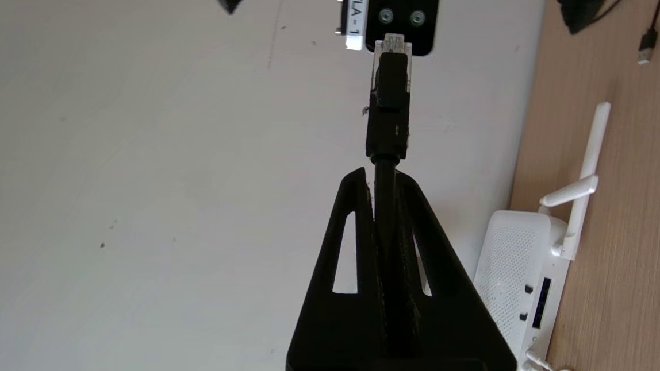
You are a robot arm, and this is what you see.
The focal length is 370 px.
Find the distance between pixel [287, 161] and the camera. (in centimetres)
Estimated at 50.4 cm.
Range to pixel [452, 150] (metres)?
I'd estimate 0.538 m.
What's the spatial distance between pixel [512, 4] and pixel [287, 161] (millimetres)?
Approximately 440 mm.
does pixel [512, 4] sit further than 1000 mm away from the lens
no
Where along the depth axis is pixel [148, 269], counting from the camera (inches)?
It's about 18.3 in away.
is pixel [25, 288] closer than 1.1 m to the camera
yes
